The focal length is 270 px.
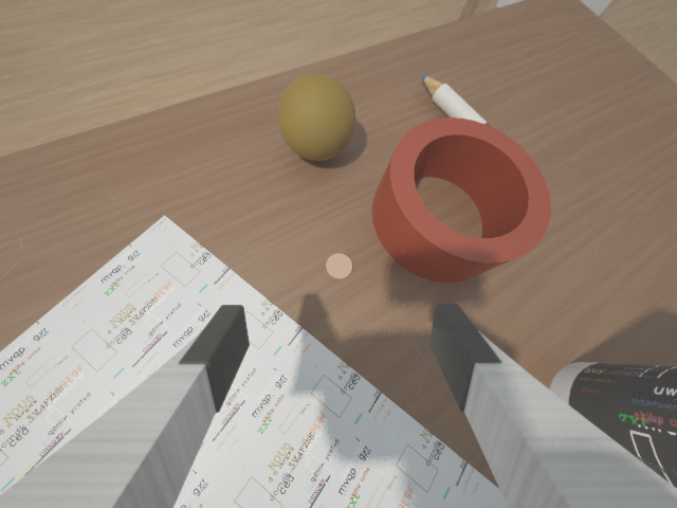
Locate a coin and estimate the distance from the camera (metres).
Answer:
(339, 266), 0.191 metres

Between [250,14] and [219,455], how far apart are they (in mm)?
2079

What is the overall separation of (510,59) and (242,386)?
1.316ft

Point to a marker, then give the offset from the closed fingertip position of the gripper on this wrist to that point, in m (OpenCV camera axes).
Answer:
(451,101), offset (0.100, -0.165, 0.133)

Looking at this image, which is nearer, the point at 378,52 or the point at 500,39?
the point at 378,52

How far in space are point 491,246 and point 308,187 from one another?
0.133 meters

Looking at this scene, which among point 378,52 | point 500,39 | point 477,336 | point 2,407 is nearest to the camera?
point 477,336

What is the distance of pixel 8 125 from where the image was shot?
1.143 meters

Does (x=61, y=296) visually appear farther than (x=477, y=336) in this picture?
Yes

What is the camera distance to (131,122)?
0.698ft

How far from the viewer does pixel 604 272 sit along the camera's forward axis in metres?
0.218

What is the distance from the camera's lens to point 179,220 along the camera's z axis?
0.625 ft

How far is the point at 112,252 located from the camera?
0.584 ft

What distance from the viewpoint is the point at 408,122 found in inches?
9.72

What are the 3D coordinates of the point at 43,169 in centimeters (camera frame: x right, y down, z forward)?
(-20.7, -5.9, 19.1)

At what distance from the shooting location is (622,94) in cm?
29.8

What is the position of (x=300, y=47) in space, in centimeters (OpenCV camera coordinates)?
(-20.8, -114.7, 150.7)

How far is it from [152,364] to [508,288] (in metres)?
0.243

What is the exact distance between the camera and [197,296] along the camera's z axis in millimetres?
175

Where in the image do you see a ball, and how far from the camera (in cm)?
[316,116], 17.3 cm
